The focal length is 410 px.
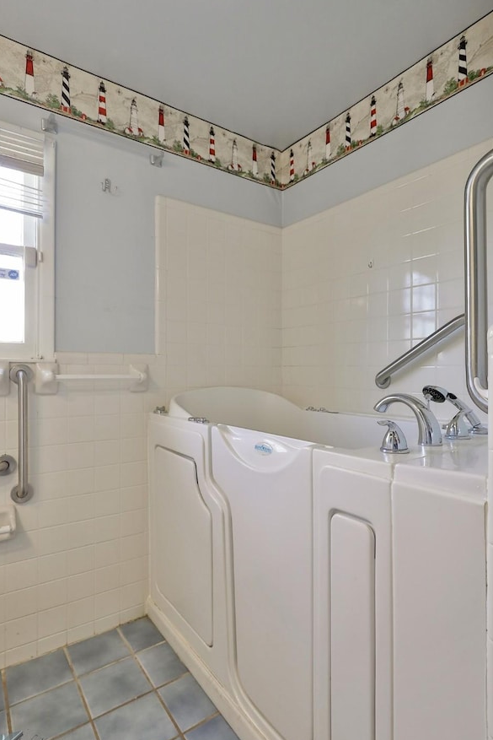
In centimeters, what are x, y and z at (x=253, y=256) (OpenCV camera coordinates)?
(4, -67, 238)

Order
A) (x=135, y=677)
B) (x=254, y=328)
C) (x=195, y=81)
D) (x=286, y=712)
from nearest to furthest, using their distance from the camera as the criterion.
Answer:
(x=286, y=712), (x=135, y=677), (x=195, y=81), (x=254, y=328)

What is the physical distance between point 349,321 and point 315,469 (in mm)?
1257

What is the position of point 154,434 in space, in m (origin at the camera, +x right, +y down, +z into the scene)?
(-0.42, 0.30, 1.89)

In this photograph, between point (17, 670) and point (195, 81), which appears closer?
point (17, 670)

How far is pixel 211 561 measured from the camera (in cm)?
142

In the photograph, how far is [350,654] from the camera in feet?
2.87

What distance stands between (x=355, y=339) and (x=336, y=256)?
472 mm

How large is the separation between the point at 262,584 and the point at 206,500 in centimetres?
37

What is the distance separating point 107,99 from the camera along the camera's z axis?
1896mm

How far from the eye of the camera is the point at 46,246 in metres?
1.73

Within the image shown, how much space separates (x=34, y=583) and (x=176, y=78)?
2.29 meters

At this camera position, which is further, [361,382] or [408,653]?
[361,382]

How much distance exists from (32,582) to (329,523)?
4.52ft

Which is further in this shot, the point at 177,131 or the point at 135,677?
the point at 177,131

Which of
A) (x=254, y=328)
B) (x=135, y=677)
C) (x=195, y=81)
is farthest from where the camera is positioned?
(x=254, y=328)

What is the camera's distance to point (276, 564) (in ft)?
3.64

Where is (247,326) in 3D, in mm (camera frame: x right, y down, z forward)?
(6, -253, 2345)

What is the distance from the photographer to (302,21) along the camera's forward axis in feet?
5.17

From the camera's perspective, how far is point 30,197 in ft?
5.57

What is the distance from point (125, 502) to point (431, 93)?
226 centimetres

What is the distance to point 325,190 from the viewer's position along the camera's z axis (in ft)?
7.32

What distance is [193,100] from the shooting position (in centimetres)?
204
